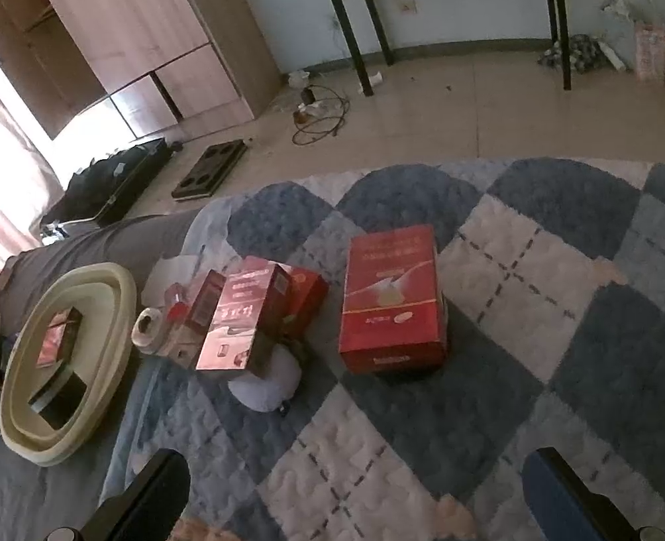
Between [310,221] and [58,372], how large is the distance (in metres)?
0.34

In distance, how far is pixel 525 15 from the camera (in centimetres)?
150.8

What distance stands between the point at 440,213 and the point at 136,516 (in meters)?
0.36

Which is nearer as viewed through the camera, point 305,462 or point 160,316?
point 305,462

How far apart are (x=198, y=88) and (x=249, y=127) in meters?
0.34

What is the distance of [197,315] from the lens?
367mm

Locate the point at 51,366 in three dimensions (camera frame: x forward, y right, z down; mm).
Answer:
(471, -401, 118)

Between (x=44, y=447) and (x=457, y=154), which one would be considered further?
(x=457, y=154)

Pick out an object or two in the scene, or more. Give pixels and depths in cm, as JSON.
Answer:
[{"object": "wooden wardrobe", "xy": [112, 27], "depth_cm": 153.5}, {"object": "blue-and-white checked quilt", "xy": [483, 385], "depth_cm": 26.6}]

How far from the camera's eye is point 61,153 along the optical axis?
77.57 inches

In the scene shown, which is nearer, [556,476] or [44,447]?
[556,476]

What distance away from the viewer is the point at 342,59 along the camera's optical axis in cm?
197.2

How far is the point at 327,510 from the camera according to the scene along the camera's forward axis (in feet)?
0.84

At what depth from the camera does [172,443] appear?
0.34 metres

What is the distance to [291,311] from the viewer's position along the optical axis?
0.34 metres

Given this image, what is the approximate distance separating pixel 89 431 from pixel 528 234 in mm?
489

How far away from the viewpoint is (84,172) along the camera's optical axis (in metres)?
2.01

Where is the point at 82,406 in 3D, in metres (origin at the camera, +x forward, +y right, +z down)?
(0.379, -0.283, 0.139)
